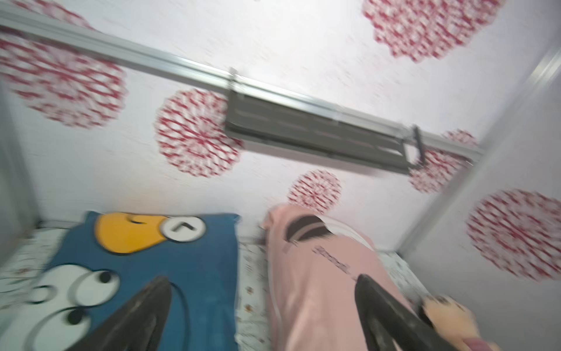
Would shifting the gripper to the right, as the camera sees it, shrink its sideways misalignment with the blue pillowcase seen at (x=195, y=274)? no
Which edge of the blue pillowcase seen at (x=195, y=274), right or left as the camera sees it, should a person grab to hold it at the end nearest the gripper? right
